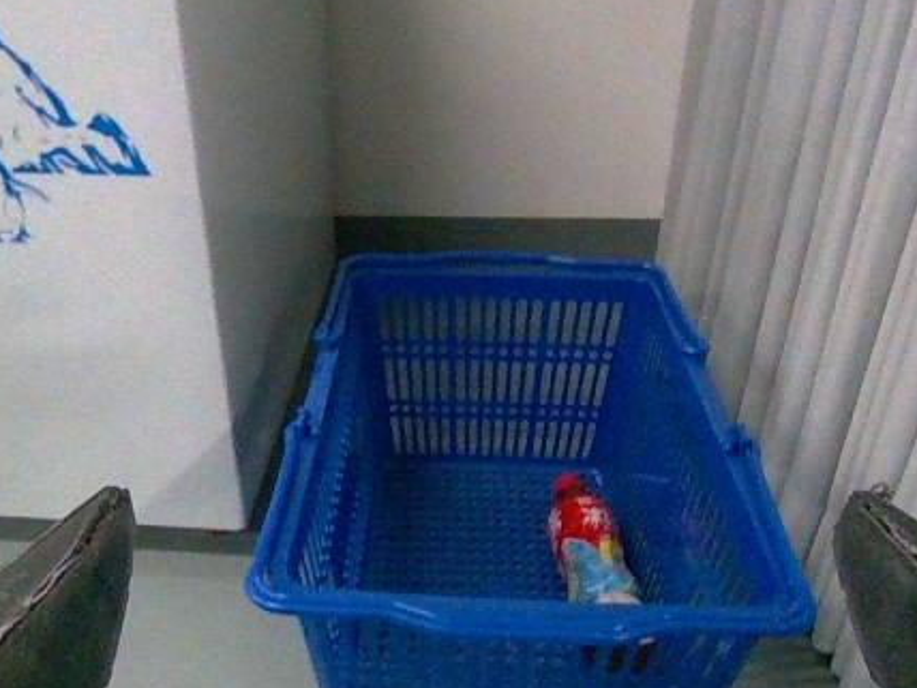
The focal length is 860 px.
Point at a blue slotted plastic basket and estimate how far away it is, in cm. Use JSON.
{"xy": [476, 378], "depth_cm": 90.1}
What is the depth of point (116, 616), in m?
0.096
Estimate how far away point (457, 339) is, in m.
0.881
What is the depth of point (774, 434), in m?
0.768
